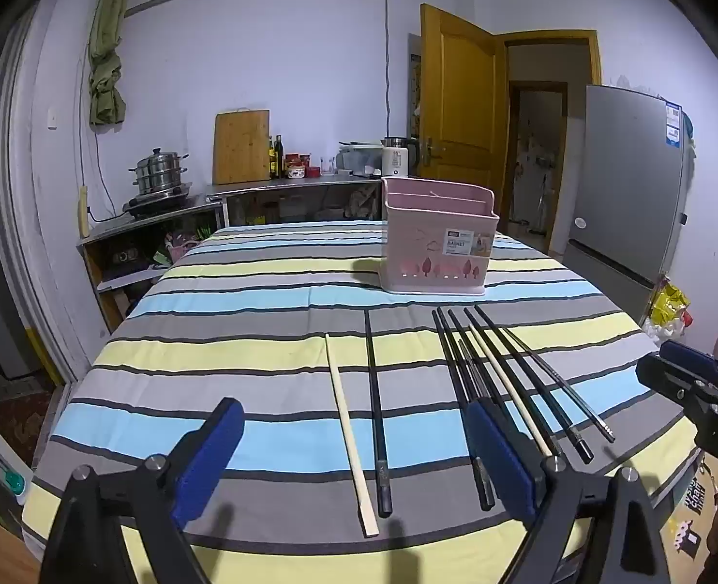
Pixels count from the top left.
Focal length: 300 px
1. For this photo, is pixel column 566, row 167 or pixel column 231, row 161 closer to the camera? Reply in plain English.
Pixel column 231, row 161 is nearer the lens.
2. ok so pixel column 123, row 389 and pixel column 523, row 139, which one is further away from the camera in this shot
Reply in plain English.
Pixel column 523, row 139, I'd say.
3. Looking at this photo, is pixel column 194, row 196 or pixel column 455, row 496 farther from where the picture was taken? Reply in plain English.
Pixel column 194, row 196, I'd say.
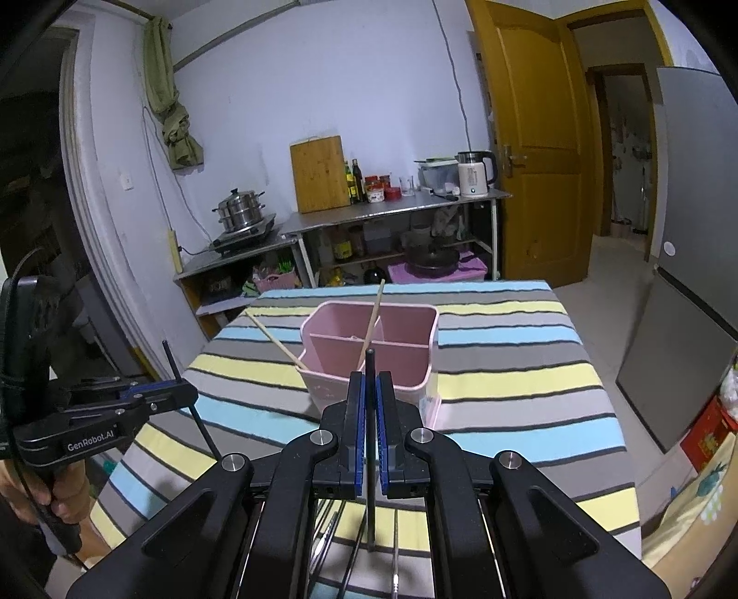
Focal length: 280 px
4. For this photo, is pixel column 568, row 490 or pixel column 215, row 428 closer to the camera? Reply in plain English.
Pixel column 568, row 490 is nearer the lens.
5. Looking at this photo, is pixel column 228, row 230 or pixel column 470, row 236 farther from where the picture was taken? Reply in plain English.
Pixel column 470, row 236, I'd say.
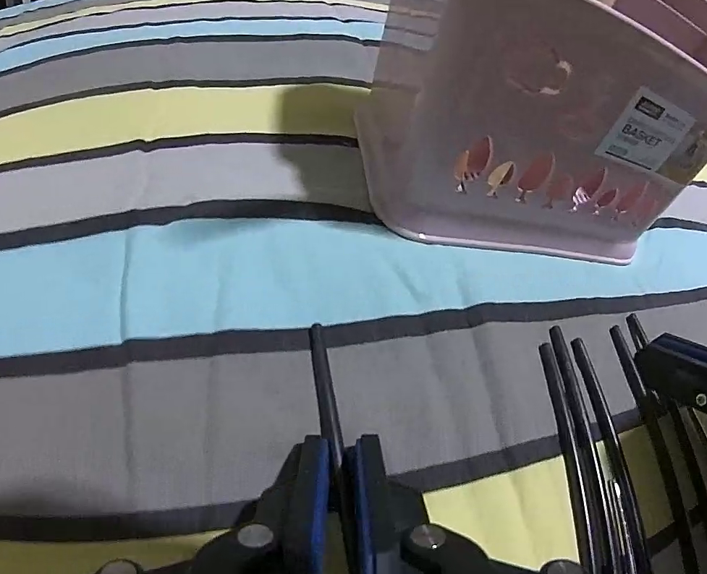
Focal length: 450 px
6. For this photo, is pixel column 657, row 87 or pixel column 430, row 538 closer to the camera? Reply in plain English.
Pixel column 430, row 538 is nearer the lens.
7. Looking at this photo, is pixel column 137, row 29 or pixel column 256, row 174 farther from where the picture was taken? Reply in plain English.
Pixel column 137, row 29, I'd say.
